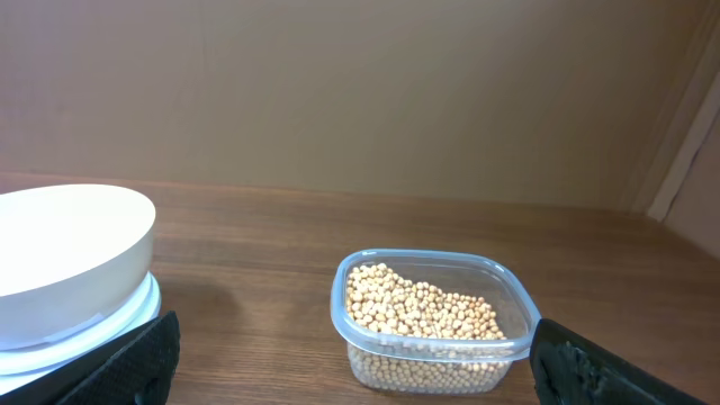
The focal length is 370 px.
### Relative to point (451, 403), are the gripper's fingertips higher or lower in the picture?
The gripper's fingertips are higher in the picture.

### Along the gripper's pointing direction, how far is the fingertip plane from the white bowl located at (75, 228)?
The approach depth from the fingertips to the white bowl located at (75, 228) is about 9.1 inches.

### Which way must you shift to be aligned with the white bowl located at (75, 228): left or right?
The white bowl located at (75, 228) lies to the gripper's left.

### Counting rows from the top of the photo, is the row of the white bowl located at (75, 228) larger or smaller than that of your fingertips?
The row number is smaller for the white bowl located at (75, 228).

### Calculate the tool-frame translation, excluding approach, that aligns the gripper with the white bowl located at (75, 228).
The in-plane displacement from the gripper axis to the white bowl located at (75, 228) amounts to 10.6 inches left and 3.8 inches down.

